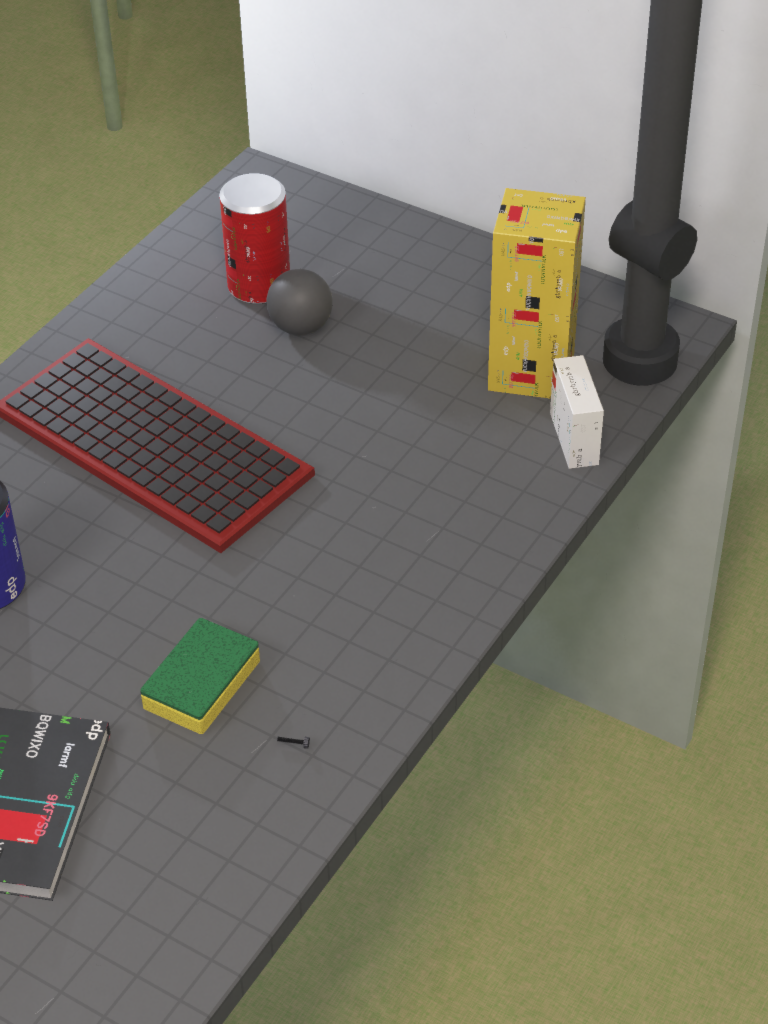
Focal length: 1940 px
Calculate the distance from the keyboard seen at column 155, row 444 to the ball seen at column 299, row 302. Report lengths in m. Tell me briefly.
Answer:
Roughly 0.21 meters in a straight line.
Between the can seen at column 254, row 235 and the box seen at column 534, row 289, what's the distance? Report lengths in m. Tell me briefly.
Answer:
Straight line: 0.31 meters.
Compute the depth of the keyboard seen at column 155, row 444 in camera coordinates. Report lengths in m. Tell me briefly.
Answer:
1.83 meters.
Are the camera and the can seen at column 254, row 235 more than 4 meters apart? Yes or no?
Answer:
no
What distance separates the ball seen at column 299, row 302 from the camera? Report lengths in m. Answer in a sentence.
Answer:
It's about 1.92 meters away.
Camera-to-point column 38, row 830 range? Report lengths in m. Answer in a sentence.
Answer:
Point column 38, row 830 sits about 1.52 meters away.
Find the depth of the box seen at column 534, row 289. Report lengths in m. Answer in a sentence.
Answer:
The box seen at column 534, row 289 sits about 1.81 meters away.
